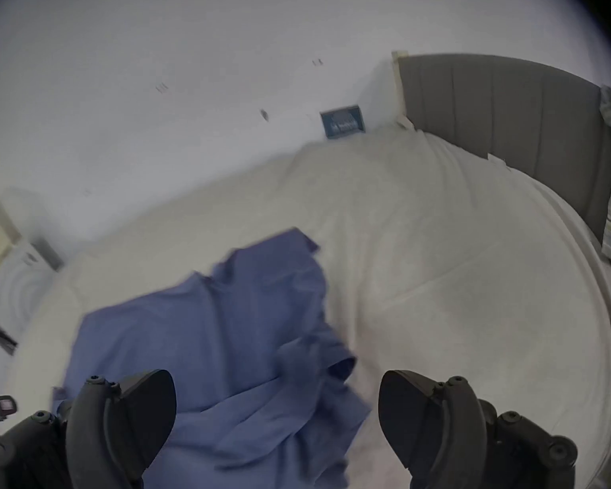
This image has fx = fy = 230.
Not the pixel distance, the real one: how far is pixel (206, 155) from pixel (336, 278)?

33.2 inches.

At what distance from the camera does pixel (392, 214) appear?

15.5 inches.

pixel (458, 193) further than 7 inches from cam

Yes.

